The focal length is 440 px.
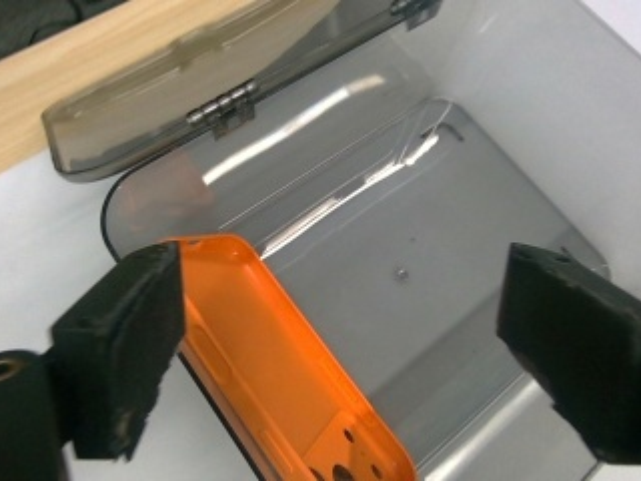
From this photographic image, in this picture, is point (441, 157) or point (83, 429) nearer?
point (83, 429)

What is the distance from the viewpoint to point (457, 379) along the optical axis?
239 millimetres

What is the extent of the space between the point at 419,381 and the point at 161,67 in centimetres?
26.1

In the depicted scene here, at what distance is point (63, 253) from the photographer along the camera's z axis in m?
0.236

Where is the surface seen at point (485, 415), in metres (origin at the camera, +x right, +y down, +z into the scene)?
(0.088, 0.094, 0.236)

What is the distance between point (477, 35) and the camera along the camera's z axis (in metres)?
0.247

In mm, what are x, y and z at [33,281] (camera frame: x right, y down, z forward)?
(-157, 22, 229)

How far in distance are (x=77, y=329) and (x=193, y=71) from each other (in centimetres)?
26.6

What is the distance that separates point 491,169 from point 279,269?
152 millimetres

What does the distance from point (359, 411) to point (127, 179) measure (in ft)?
0.509

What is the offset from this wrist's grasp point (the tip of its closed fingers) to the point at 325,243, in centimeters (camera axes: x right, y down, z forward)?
(-0.3, -0.6, 14.1)

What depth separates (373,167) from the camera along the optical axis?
0.900ft

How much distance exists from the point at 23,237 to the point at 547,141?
0.310m

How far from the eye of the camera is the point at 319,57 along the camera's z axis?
0.183 m

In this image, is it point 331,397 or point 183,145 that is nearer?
point 183,145

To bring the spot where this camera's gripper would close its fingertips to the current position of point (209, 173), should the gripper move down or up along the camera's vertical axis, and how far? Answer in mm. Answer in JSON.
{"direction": "up", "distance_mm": 48}

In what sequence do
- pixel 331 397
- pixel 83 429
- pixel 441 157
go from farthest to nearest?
pixel 441 157
pixel 331 397
pixel 83 429

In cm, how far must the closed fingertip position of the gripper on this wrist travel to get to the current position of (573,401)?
5.7

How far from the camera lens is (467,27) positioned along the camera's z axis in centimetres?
24.6

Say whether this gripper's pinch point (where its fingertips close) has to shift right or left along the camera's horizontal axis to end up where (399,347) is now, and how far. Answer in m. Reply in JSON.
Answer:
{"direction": "right", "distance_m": 0.038}

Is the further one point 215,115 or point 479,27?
point 479,27

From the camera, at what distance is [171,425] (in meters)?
0.216

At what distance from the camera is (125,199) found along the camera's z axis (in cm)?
15.8

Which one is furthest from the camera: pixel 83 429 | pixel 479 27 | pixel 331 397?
pixel 479 27

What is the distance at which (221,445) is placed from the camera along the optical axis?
216 millimetres

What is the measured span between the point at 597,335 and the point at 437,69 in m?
0.252

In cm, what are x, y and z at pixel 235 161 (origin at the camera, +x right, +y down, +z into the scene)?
(-5.2, -4.8, 26.5)
